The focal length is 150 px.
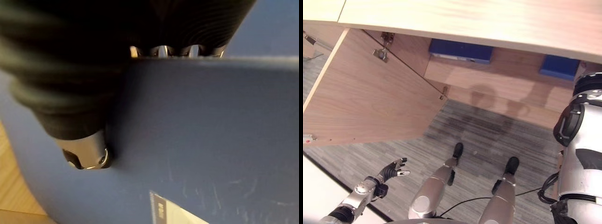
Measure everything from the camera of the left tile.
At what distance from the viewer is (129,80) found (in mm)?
73

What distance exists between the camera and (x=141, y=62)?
0.225ft

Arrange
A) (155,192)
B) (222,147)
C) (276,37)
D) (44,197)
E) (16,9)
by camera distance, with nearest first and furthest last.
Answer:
(16,9) < (222,147) < (155,192) < (44,197) < (276,37)

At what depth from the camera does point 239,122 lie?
58 millimetres

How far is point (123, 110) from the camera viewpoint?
79mm

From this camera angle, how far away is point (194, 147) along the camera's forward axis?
6.7 centimetres

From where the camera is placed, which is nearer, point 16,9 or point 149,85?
point 16,9

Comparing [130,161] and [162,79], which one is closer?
[162,79]

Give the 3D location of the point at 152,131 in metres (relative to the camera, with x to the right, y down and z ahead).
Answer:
(0.005, 0.006, 0.075)

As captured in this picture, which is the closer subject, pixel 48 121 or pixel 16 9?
pixel 16 9

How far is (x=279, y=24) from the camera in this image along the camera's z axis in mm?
227

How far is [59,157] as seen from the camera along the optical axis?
13.0 cm

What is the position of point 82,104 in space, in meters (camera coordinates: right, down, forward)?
(-0.025, -0.006, 0.062)

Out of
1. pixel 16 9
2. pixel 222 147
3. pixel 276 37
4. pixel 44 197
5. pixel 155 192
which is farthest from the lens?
pixel 276 37

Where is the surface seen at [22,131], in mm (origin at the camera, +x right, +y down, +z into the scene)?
(-129, 14, 160)

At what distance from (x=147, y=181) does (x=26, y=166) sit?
0.171 m

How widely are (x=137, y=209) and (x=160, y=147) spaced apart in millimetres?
54

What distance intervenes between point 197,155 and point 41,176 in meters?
0.172

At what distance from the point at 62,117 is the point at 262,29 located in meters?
0.325

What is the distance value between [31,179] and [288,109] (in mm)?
235

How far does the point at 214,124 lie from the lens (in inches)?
2.39

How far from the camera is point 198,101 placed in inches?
2.42

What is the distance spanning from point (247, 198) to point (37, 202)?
8.22 inches
